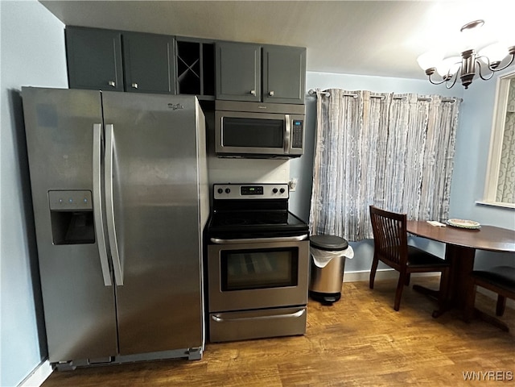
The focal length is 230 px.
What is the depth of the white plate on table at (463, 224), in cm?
222.1
